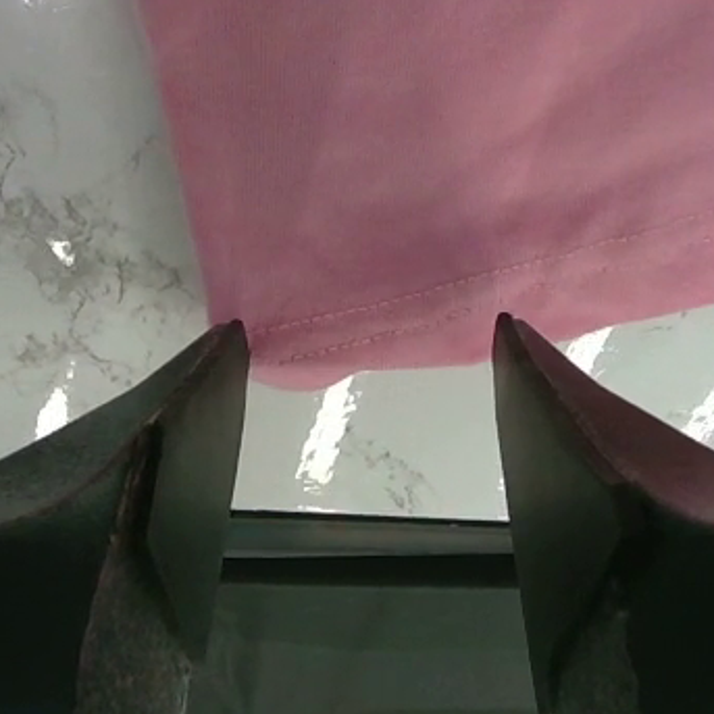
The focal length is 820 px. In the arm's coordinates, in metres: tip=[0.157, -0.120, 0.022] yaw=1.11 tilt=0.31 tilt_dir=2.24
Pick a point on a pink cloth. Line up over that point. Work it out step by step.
Pink cloth: at (577, 34)
Where the gripper would land: (355, 296)
Error right in the picture ≈ 0.038 m
Error up in the picture ≈ 0.052 m
Picture right, in the arm's axes = (cos(yaw), sin(yaw)) = (cos(1.11), sin(1.11)) = (0.445, 0.896)
Picture up, in the arm's axes = (-sin(yaw), cos(yaw)) = (-0.896, 0.445)
Move = error right × picture right + error up × picture up = 0.038 × (0.445, 0.896) + 0.052 × (-0.896, 0.445) = (-0.030, 0.057) m
Target = tip + move = (0.157, -0.120) + (-0.030, 0.057) = (0.127, -0.063) m
Length of the move = √((-0.030)² + 0.057²) = 0.064 m
Already lined up (within 0.02 m)? 0.064 ≥ 0.02, so no
